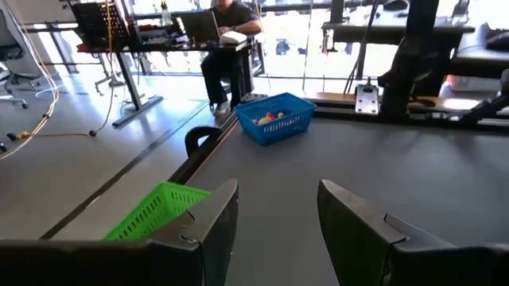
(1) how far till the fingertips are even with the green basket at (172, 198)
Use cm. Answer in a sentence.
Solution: Moving straight along its axis, the tool tip reaches the level of the green basket at (172, 198) after 23.3 centimetres.
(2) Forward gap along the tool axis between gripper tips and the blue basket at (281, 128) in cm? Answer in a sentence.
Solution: The approach depth from the fingertips to the blue basket at (281, 128) is about 42.7 centimetres.
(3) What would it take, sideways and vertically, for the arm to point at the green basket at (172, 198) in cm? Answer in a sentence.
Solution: The gripper is lined up with the green basket at (172, 198) once it moves 13.6 centimetres left and 14.7 centimetres down.
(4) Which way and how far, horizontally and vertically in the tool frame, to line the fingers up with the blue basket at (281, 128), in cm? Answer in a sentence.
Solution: In gripper coordinates, pointing the fingers straight at the blue basket at (281, 128) calls for a shift of 4.1 centimetres right and 9.6 centimetres down.
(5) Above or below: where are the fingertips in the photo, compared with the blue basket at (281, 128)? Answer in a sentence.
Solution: In the photo, the fingertips are below the blue basket at (281, 128).
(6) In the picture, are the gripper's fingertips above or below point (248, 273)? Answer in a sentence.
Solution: In the picture, the gripper's fingertips are above point (248, 273).
